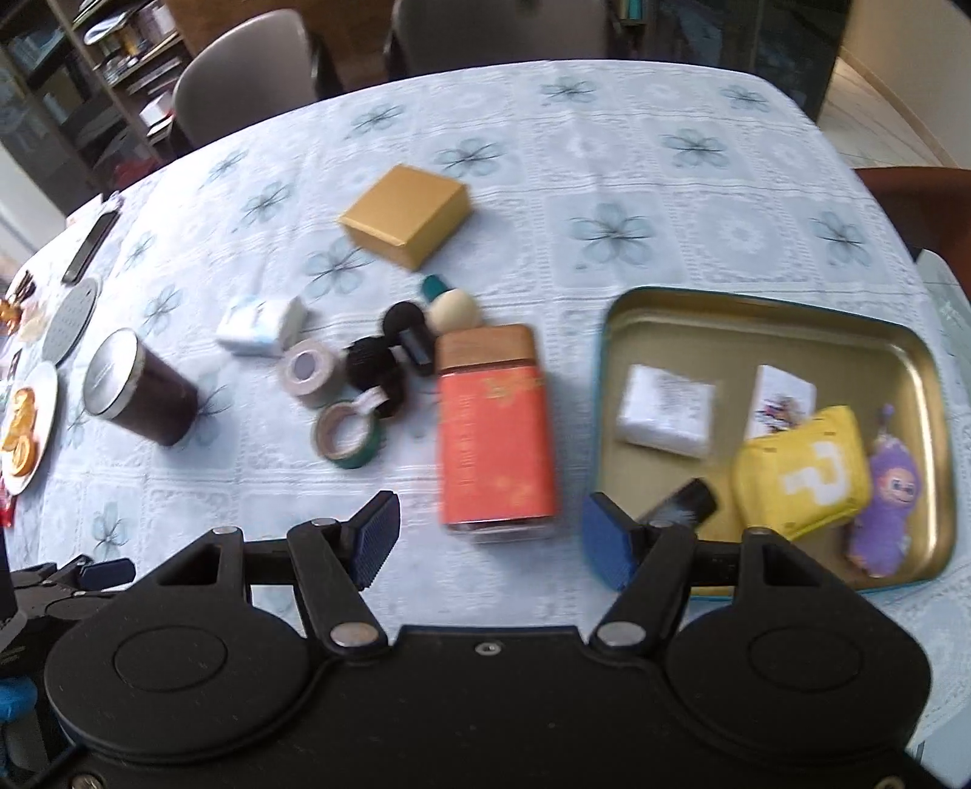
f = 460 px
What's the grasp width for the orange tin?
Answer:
Just about 6 cm.
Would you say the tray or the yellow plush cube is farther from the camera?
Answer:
Probably the tray.
